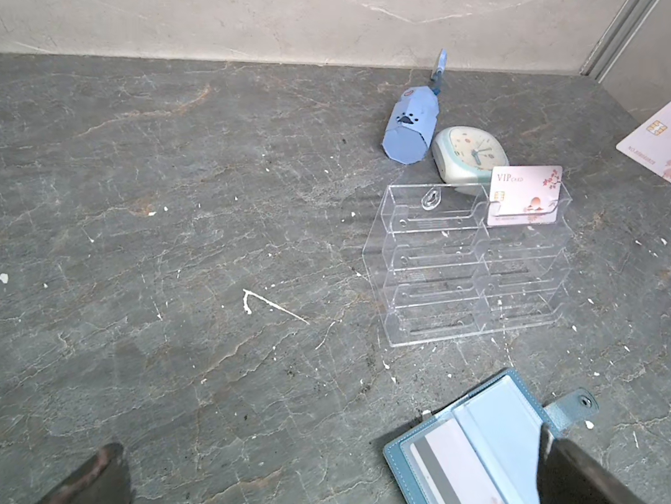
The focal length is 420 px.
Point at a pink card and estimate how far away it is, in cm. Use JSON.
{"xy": [523, 192], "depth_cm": 42.3}
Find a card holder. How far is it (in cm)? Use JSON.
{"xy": [482, 432], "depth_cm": 35.3}
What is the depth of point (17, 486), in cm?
27.6
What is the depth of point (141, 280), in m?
0.38
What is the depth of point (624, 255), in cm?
54.1
